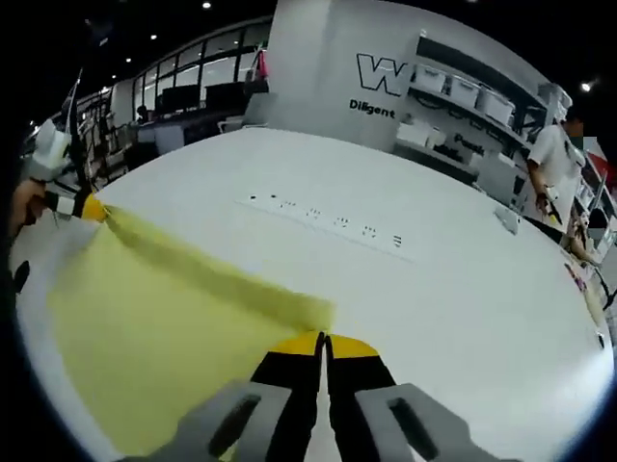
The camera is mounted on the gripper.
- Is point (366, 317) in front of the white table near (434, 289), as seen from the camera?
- Yes.
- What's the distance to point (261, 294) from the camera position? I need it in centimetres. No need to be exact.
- Roughly 15 cm.
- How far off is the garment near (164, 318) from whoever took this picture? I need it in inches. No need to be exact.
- I'd estimate 5 in.
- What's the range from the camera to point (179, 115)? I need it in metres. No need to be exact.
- Point (179, 115) sits about 1.71 m away.
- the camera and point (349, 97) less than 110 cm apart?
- No.
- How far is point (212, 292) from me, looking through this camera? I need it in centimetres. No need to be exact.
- 16 cm, roughly.
